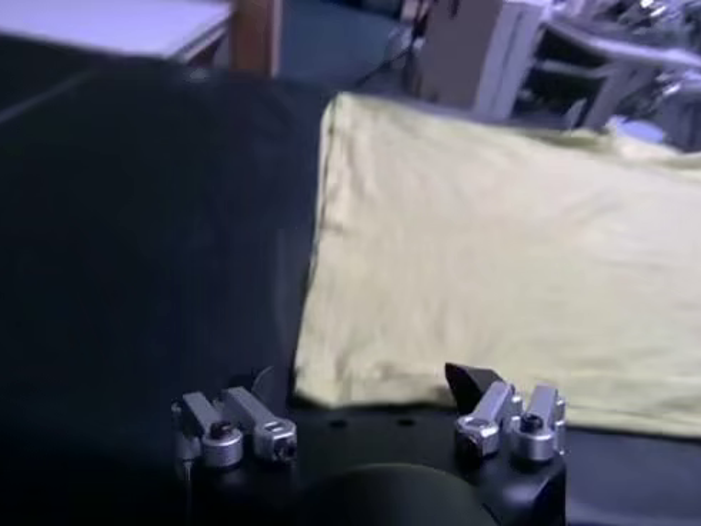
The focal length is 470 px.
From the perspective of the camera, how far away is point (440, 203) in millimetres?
446

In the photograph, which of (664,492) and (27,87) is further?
(27,87)

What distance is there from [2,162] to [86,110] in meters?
0.14

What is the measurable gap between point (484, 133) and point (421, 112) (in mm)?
90

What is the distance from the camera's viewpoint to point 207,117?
54.6 centimetres

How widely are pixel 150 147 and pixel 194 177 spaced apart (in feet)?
0.26

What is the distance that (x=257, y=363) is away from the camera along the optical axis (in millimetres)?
266

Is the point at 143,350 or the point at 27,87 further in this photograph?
the point at 27,87

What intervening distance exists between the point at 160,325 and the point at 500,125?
1.714 feet

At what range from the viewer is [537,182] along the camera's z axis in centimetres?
50.9

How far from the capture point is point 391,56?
150.06 inches

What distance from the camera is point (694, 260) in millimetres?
413

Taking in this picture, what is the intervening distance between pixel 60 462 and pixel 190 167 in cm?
30.1

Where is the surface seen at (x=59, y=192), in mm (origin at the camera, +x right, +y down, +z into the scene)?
(-244, -59, 387)

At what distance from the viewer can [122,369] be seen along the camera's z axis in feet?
0.82

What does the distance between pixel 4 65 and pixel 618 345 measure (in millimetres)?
772

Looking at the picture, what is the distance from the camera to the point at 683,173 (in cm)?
58.1

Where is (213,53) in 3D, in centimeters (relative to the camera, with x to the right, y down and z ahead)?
(-34.5, -52.5, 116.9)

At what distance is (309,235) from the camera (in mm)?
379

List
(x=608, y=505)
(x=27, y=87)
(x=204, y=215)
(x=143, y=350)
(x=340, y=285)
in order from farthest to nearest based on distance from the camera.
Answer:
(x=27, y=87)
(x=204, y=215)
(x=340, y=285)
(x=143, y=350)
(x=608, y=505)

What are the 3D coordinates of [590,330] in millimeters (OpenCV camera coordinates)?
(165, 47, 324)

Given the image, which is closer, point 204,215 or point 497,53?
point 204,215

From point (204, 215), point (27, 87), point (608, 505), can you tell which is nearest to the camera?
point (608, 505)
